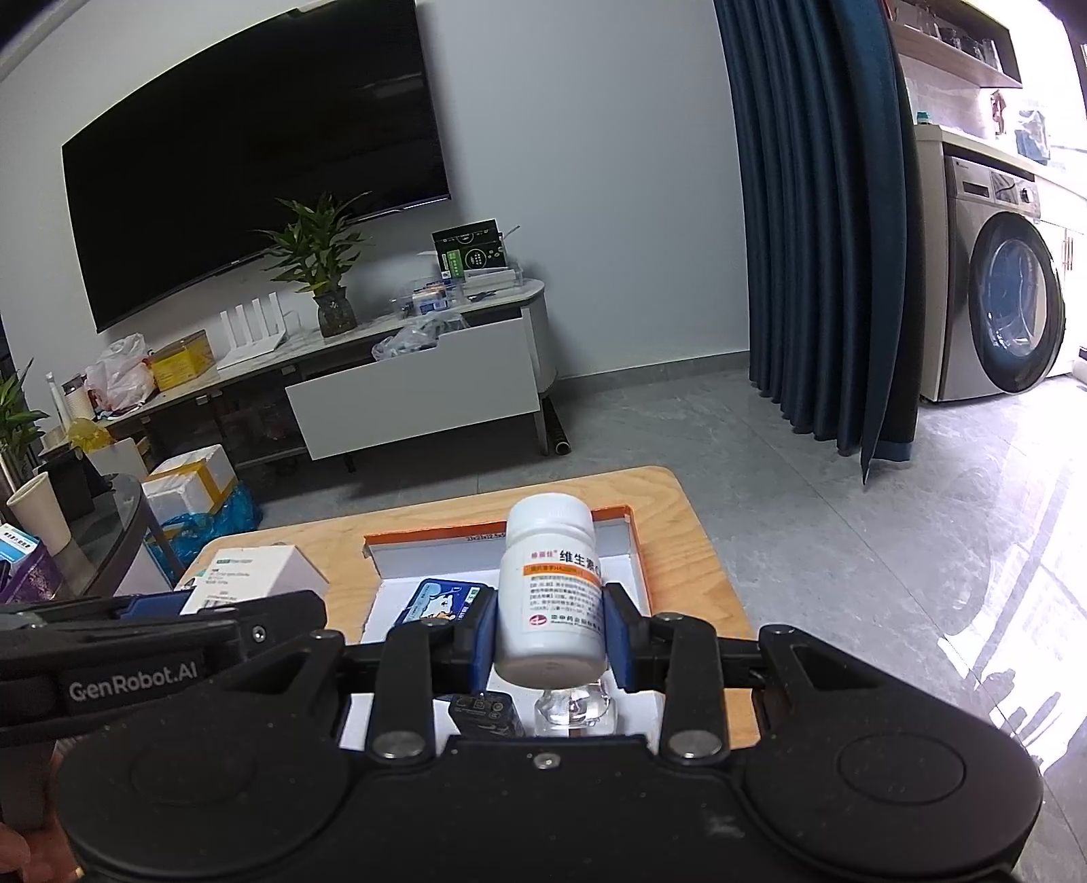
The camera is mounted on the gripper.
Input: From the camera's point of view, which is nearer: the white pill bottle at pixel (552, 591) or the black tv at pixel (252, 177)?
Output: white pill bottle
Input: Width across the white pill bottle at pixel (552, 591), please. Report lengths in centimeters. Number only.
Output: 2.7
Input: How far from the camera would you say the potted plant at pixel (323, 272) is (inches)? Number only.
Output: 46.8
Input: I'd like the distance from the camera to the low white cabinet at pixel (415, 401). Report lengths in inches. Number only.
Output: 45.9
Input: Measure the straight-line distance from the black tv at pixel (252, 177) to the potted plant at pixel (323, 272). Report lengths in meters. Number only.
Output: 0.458
